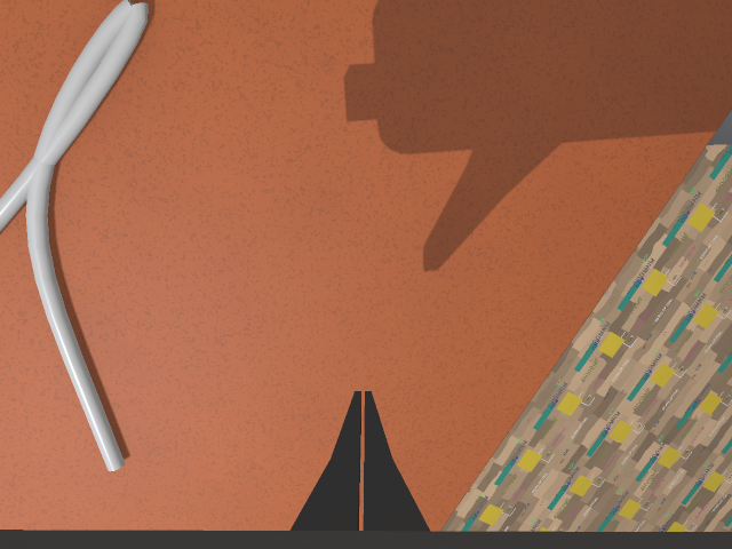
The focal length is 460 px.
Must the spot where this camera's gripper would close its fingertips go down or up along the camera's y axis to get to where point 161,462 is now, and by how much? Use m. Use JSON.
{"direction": "down", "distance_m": 0.044}

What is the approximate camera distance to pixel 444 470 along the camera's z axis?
0.771 feet

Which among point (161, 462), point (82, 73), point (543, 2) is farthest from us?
point (161, 462)

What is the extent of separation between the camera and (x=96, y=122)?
0.575 ft

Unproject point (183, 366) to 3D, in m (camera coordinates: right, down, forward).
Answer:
(-0.080, 0.040, 0.203)

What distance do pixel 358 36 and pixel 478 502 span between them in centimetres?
111.8

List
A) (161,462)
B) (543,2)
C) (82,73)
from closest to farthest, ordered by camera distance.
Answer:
(82,73), (543,2), (161,462)

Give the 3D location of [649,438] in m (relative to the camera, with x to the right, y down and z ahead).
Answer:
(0.667, 0.387, 1.093)

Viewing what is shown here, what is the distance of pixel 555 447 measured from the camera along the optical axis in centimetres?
106.3

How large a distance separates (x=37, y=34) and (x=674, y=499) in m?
1.469

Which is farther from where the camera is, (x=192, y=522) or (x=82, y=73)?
(x=192, y=522)

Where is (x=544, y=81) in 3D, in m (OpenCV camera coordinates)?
(0.075, -0.081, 0.194)

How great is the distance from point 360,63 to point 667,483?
134.3 cm

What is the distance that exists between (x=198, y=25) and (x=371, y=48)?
0.213 feet

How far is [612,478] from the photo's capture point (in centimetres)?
110.8

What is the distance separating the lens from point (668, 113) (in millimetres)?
205

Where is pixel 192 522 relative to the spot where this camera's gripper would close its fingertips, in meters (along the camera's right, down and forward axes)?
(-0.082, 0.077, 0.074)

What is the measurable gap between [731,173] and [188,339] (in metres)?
1.143

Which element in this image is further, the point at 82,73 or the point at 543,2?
the point at 543,2

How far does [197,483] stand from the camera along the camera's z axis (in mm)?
218

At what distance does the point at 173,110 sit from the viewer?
0.178 metres

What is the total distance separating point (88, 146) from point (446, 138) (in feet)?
0.462

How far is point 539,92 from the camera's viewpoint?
0.195 m

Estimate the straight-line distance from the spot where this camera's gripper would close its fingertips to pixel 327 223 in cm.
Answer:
8.1

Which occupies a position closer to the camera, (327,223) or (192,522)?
(327,223)

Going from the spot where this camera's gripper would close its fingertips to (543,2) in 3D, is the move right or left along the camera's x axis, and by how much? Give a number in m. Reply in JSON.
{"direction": "right", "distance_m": 0.072}

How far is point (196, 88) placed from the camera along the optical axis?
6.97 inches
